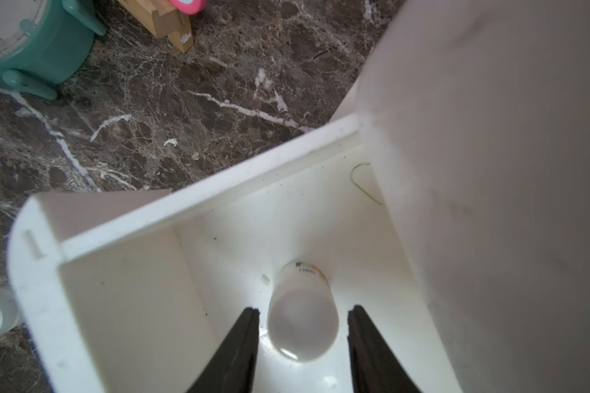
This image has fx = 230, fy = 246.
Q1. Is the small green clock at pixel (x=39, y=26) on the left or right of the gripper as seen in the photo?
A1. left

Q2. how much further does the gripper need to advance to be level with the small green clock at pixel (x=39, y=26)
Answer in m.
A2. 0.135 metres

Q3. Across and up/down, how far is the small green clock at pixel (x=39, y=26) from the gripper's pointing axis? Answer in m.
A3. left by 0.195 metres, then up by 0.116 metres

